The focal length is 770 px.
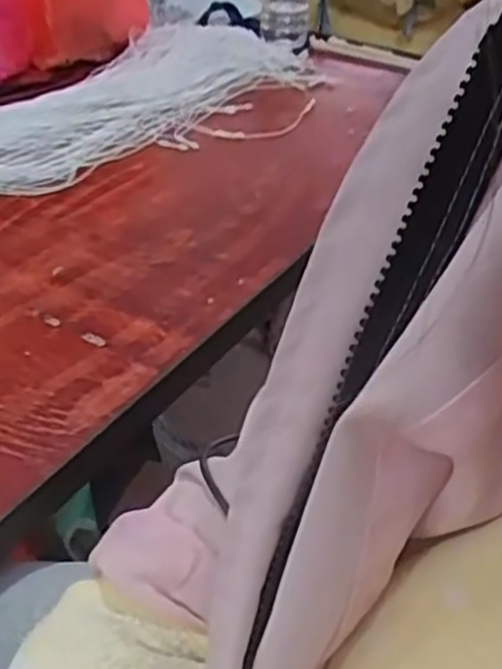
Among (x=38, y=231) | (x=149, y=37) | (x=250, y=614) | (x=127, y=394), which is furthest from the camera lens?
(x=149, y=37)

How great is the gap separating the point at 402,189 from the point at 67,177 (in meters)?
0.577

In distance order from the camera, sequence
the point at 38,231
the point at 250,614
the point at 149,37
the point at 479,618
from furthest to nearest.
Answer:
the point at 149,37, the point at 38,231, the point at 250,614, the point at 479,618

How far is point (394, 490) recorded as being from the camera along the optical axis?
0.190 metres

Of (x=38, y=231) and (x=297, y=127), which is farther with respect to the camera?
(x=297, y=127)

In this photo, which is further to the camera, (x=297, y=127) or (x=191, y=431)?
(x=297, y=127)

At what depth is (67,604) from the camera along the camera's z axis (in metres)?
0.331

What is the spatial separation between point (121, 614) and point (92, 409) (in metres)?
0.180

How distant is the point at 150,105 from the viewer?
2.796ft

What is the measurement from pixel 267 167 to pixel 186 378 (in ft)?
1.081

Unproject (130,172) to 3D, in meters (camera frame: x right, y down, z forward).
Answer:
(-0.112, -0.147, 0.740)

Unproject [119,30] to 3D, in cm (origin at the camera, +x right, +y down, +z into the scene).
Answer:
(-18.5, -41.8, 114.1)

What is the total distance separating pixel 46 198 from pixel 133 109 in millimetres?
195

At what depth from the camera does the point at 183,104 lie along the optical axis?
2.837 ft

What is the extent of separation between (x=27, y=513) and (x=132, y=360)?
0.447 ft

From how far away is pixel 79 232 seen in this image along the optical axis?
25.48 inches

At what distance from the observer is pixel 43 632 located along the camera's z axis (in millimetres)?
320

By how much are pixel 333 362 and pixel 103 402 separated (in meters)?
0.298

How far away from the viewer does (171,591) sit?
311 millimetres

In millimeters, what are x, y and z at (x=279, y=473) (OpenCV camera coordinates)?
(8, 38, 207)

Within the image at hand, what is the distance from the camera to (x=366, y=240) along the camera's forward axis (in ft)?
0.667

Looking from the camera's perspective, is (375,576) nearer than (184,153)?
Yes

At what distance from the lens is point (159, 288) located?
0.575m
